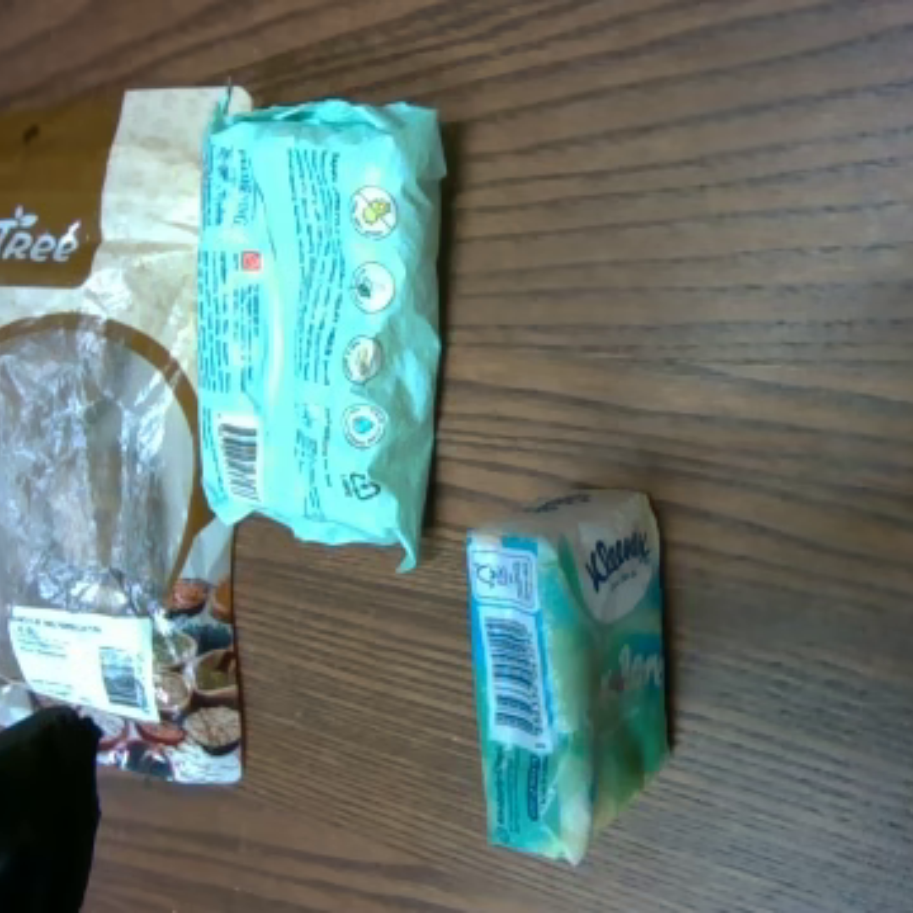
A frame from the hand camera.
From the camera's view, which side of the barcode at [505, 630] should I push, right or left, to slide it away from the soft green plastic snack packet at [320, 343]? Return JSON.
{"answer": "left"}
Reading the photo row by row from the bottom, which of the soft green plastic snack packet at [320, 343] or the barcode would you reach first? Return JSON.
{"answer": "the barcode"}
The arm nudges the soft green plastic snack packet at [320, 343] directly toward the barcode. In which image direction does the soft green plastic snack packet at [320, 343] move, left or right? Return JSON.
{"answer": "right"}
